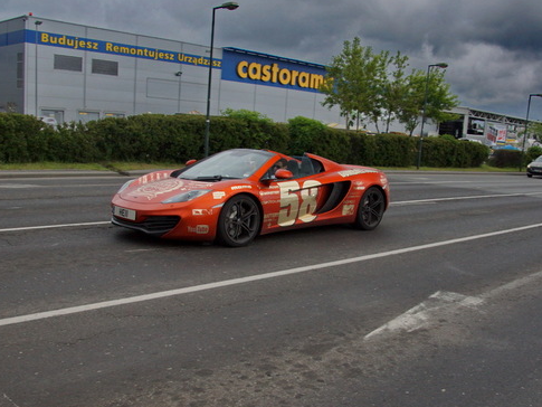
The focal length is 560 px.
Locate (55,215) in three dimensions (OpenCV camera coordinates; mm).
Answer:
(-3569, 197, 9387)

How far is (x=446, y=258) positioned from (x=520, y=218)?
20.6ft

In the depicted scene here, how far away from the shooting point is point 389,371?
3.87m

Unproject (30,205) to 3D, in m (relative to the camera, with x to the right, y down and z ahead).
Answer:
(-4.42, 0.03, 10.46)

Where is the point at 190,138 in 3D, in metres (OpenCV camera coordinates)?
(-3.29, -2.68, 23.12)

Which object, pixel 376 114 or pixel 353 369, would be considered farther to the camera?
pixel 376 114

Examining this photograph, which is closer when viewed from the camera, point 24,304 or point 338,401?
point 338,401

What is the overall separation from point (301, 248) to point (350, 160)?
80.6 feet

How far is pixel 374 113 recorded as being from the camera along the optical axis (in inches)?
1758

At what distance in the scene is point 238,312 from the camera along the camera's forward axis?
4.89 m

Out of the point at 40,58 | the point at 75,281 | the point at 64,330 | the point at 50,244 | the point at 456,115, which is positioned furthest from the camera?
the point at 456,115

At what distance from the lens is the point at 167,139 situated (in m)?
22.6

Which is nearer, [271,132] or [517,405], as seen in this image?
[517,405]

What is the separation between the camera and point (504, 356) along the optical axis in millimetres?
4295

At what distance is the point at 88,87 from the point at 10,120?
85.4ft

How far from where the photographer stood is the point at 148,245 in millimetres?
7177

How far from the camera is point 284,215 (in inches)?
315

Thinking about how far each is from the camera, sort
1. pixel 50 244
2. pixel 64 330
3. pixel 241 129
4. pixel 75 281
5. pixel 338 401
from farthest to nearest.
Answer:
pixel 241 129 → pixel 50 244 → pixel 75 281 → pixel 64 330 → pixel 338 401

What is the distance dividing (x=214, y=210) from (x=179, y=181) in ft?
2.71

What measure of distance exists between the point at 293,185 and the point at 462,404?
16.3ft

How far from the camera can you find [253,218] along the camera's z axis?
762 cm

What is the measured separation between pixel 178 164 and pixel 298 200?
15.6m

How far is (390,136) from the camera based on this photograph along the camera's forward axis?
34897mm
